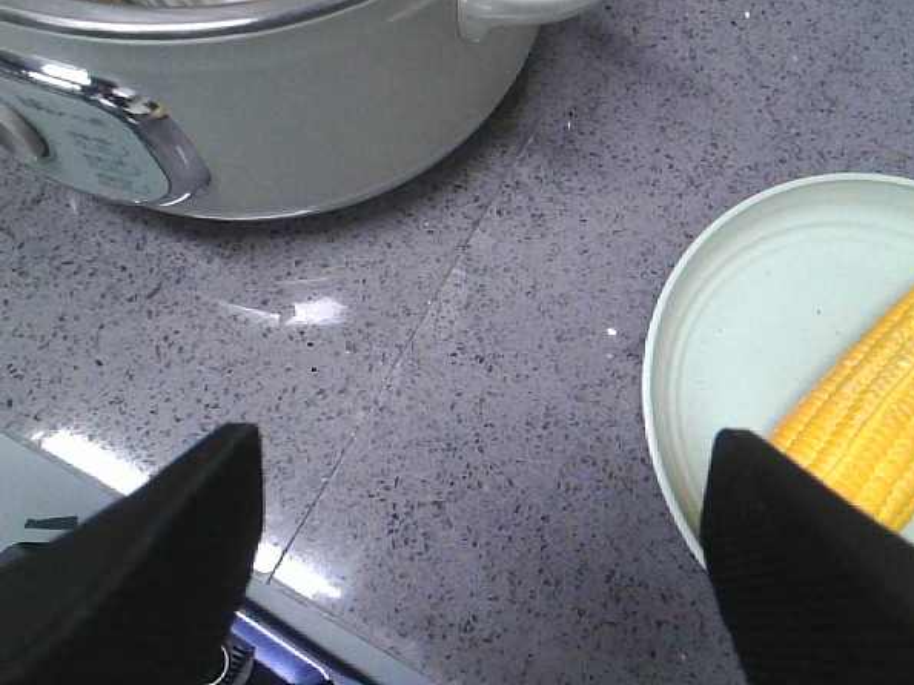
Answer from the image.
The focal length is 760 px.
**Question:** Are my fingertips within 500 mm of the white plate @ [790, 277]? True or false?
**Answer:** true

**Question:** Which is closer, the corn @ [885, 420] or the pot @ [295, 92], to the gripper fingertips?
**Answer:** the pot

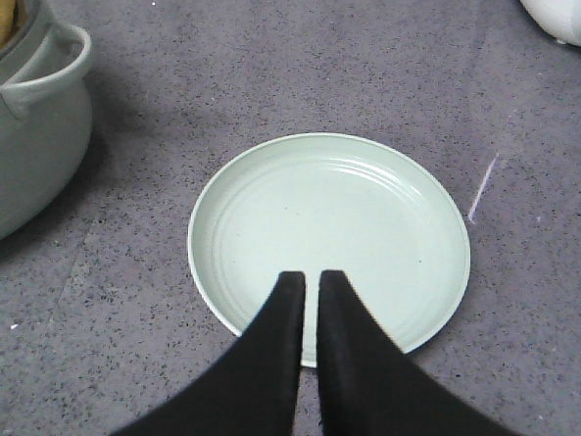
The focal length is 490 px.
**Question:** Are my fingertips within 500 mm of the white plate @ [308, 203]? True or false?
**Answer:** true

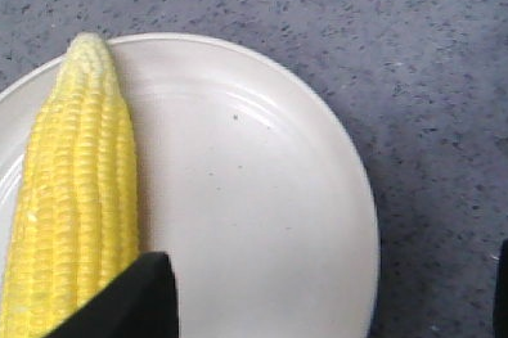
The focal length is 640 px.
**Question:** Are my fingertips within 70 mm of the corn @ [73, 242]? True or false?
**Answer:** false

